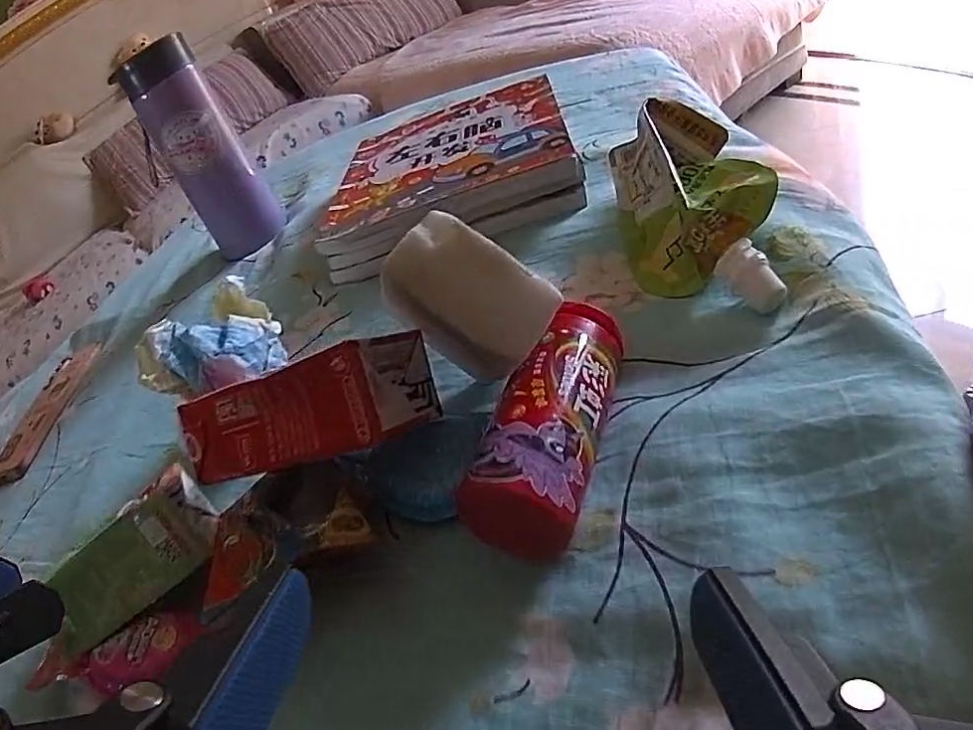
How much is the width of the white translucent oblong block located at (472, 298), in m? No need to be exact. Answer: Approx. 0.05 m
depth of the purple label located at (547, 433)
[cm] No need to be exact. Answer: Approx. 17 cm
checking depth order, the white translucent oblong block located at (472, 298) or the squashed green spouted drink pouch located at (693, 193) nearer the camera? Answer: The white translucent oblong block
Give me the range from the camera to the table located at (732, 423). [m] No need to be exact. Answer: Approx. 0.18 m
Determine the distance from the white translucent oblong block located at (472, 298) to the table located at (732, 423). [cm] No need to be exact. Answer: Approx. 9 cm
